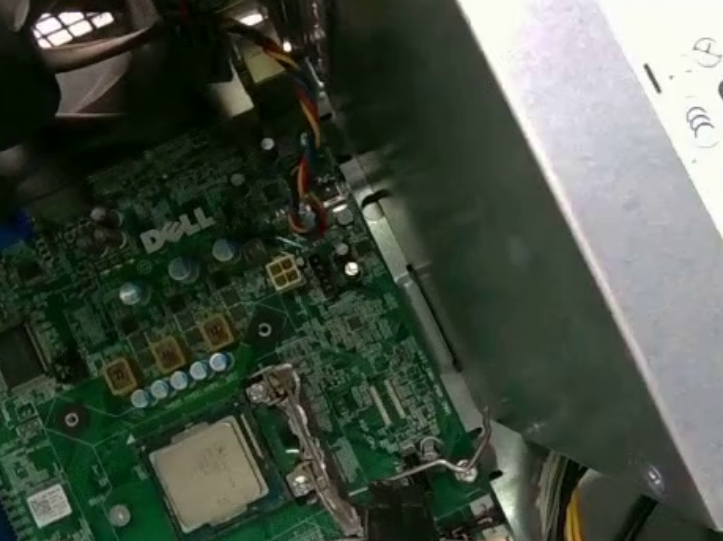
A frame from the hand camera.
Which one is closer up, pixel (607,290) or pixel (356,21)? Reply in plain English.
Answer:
Going with pixel (607,290).
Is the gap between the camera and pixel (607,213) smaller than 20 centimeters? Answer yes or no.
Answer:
Yes.
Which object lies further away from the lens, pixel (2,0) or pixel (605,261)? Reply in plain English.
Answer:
Pixel (2,0) is the farther one.
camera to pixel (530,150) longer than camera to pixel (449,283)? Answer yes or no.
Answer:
No.
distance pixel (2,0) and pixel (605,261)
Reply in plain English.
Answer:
Around 12.6 centimeters, point to point.
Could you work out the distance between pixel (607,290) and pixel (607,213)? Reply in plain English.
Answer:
Somewhere around 1.1 centimeters.
